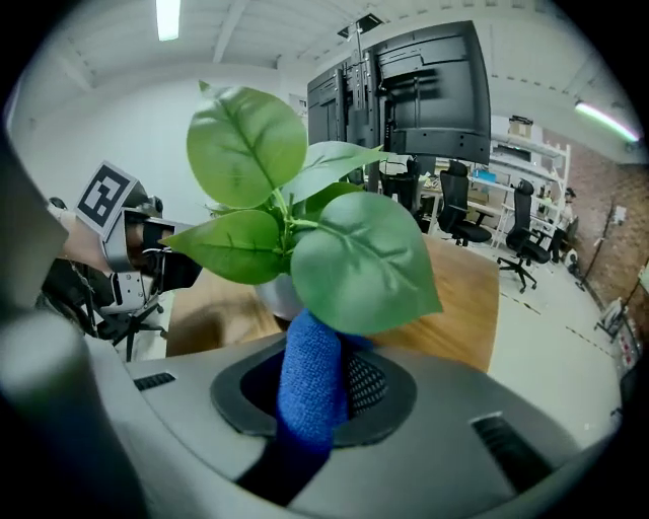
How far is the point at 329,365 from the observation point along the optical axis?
0.07m

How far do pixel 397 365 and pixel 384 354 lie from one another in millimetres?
11

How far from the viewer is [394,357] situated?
6.7 cm

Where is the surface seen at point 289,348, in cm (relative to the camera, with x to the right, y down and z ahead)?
(-1.8, 5.0, 7.6)

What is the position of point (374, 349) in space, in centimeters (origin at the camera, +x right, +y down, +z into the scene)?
(3.0, 5.2, 7.7)

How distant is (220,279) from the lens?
270 mm

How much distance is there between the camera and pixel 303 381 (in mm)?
62

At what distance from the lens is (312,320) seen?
0.09 m

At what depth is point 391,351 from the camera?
0.07 meters

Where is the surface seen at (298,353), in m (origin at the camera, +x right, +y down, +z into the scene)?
(-0.012, 0.050, 0.072)

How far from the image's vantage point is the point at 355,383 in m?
0.07

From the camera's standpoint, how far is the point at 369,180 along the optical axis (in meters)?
0.67

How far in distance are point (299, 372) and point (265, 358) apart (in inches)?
0.73

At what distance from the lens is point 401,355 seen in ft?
0.22
